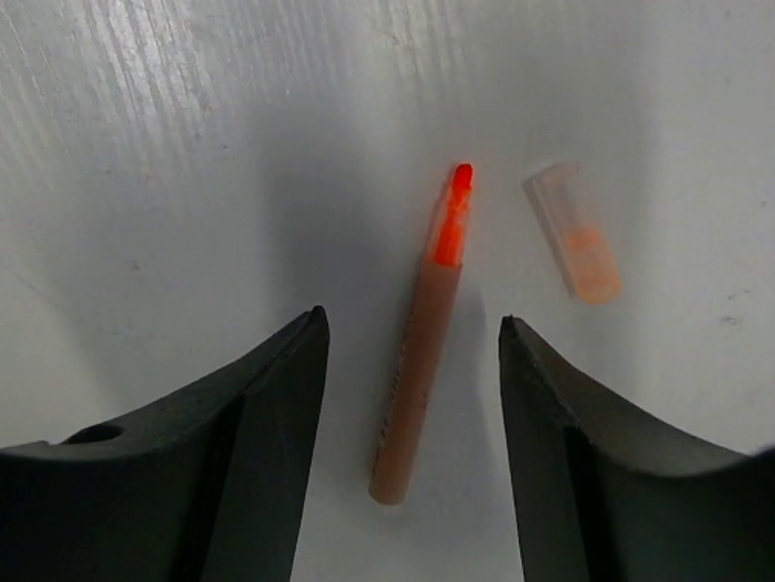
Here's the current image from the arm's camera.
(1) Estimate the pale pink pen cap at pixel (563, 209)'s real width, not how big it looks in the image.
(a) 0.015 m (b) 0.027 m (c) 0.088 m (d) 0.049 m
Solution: a
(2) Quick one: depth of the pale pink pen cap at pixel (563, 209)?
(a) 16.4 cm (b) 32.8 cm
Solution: a
